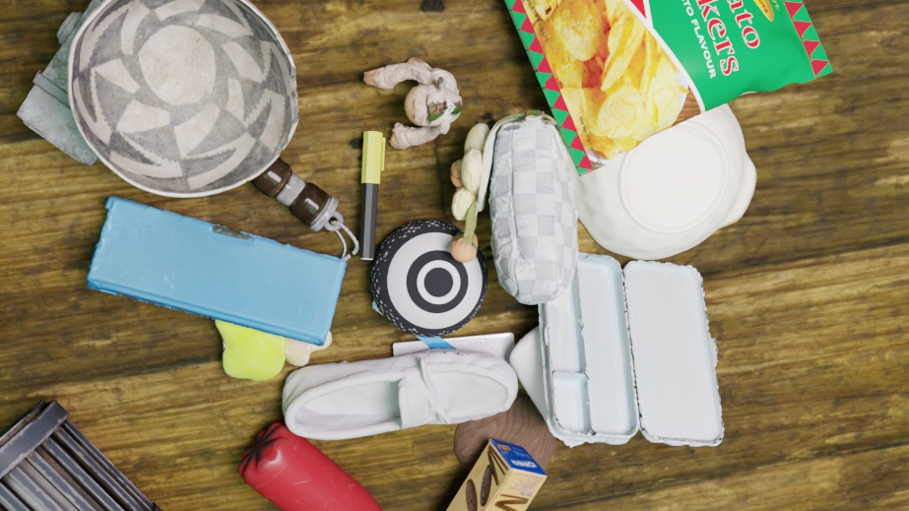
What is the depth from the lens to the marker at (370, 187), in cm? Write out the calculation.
Edges: (374, 130), (367, 260)
Physical size across the line of sight ≈ 12.8 cm
Size in the image = √((374 - 367)² + (260 - 130)²) = 130 px
Focal length ≈ 900 px
Distance = focal length · physical size / size in the image = 900 · 12.8 / 130 = 88.6 cm
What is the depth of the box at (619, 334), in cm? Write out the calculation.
Edges: (603, 255), (603, 442)
Physical size across the line of sight ≈ 18.9 cm
Size in the image = 442 - 255 = 187 px
Distance = focal length · physical size / size in the image = 900 · 18.9 / 187 = 91.0 cm
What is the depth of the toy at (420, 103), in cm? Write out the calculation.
Edges: (401, 62), (432, 140)
Physical size across the line of sight ≈ 7.8 cm
Size in the image = √((432 - 401)² + (140 - 62)²) = 84 px
Distance = focal length · physical size / size in the image = 900 · 7.8 / 84 = 83.6 cm
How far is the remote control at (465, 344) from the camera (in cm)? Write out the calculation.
Edges: (392, 346), (513, 346)
Physical size across the line of sight ≈ 13.1 cm
Size in the image = 513 - 392 = 121 px
Distance = focal length · physical size / size in the image = 900 · 13.1 / 121 = 97.4 cm
